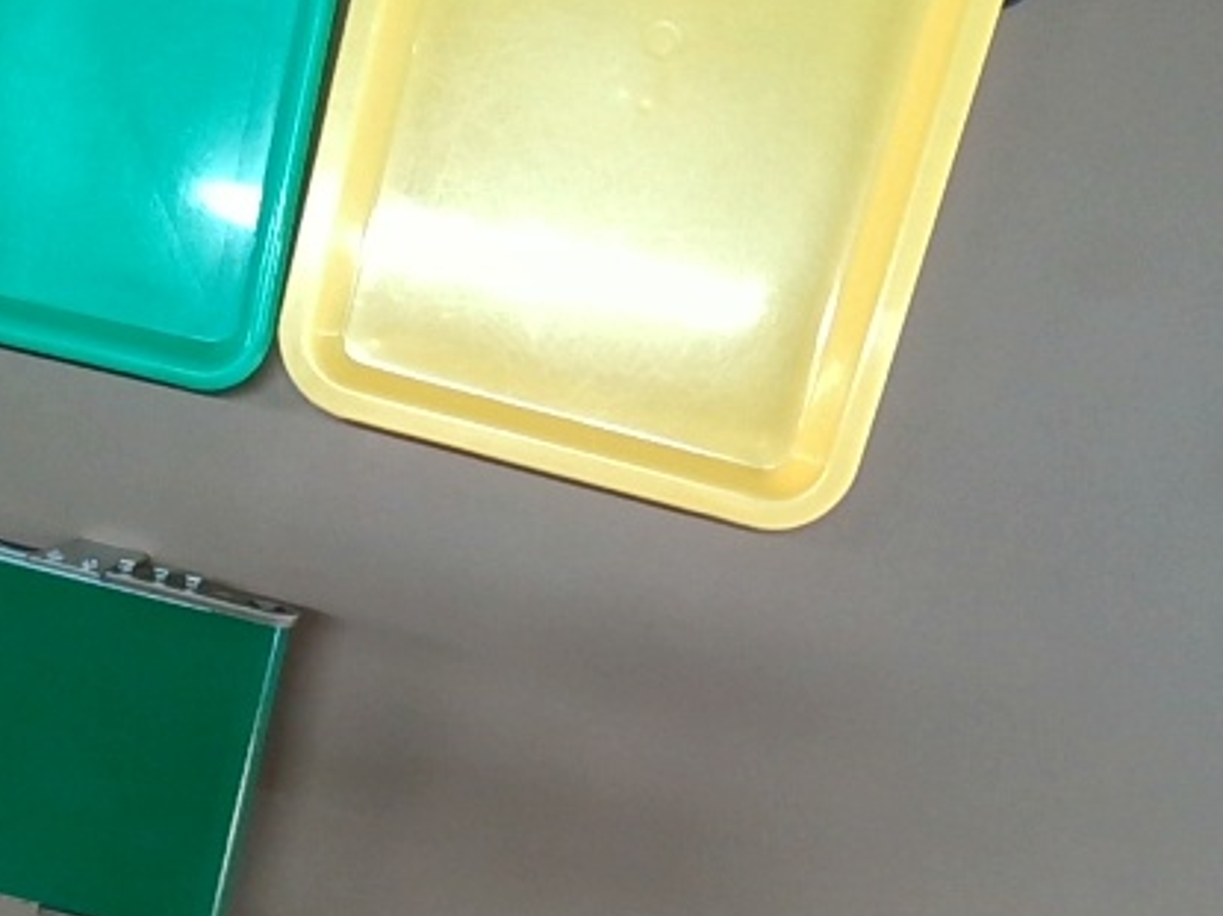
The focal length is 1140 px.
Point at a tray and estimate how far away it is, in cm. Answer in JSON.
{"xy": [638, 136], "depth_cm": 51.1}
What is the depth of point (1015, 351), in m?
0.524
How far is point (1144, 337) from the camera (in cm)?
52.1
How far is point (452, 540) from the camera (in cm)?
54.3
